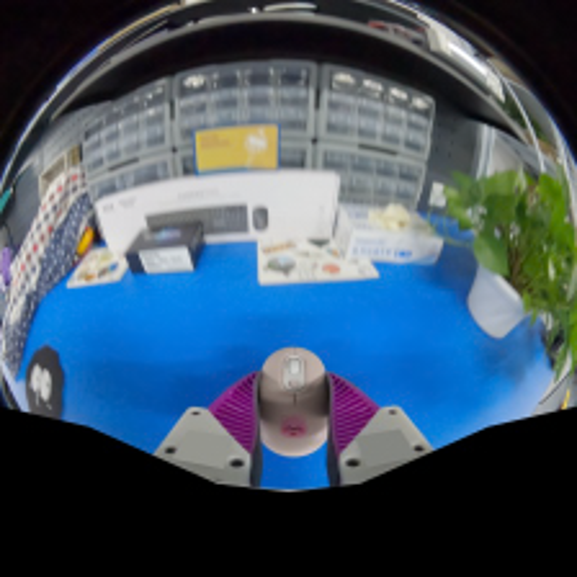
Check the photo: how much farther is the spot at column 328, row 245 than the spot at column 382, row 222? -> About 2.4 in.
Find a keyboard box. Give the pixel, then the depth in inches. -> column 220, row 207, 15.7 in
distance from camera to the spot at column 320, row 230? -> About 17.9 in.
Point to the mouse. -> column 294, row 387
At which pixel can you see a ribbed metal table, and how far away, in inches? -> I can't find the ribbed metal table in this picture.
